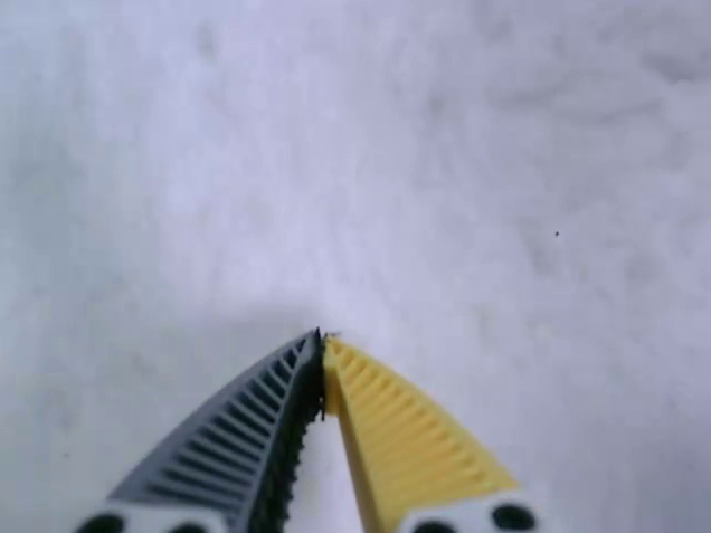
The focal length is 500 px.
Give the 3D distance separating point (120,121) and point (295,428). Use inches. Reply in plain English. The distance of point (120,121) from point (295,428) is about 4.3in.
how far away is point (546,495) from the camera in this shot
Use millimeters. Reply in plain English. The camera is separated from point (546,495) by 133mm.
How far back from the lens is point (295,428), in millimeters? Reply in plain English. Along the camera's viewing axis, point (295,428) is 102mm out.
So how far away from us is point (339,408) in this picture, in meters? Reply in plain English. Point (339,408) is at a depth of 0.113m.
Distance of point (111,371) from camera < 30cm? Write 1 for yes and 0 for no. 1
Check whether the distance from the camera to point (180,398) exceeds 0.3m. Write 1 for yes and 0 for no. 0
